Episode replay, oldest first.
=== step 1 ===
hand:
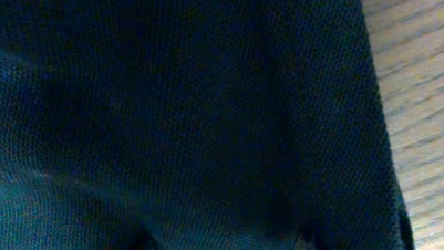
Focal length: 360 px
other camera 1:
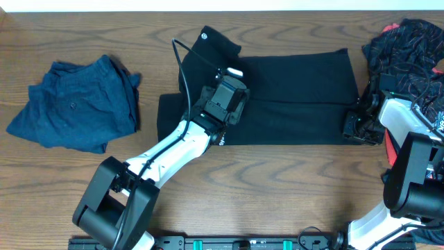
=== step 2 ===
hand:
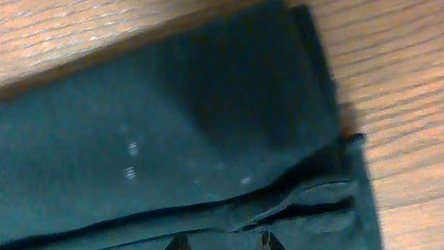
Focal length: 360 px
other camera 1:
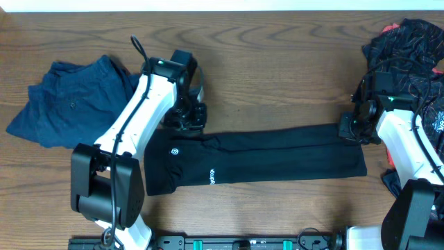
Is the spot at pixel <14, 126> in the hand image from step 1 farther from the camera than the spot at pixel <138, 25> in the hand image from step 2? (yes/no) no
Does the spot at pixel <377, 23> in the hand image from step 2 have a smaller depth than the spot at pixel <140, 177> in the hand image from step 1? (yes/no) no
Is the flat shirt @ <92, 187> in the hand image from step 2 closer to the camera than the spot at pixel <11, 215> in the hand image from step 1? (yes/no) no
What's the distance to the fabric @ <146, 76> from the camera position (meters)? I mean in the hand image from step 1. 0.076m
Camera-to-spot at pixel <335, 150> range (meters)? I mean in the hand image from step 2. 0.148m
